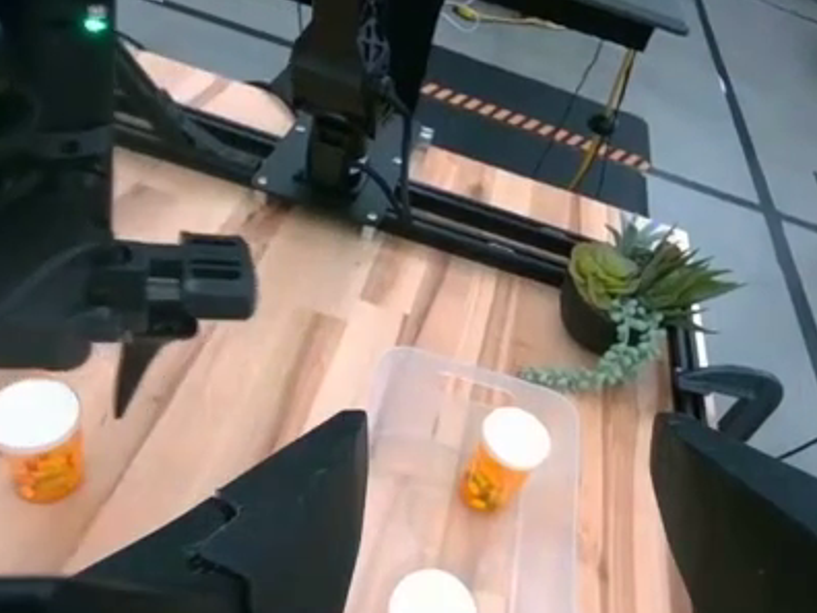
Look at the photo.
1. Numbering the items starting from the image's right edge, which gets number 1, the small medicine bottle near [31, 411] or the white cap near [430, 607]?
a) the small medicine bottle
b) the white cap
b) the white cap
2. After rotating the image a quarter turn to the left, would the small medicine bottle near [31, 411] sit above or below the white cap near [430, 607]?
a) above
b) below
b) below
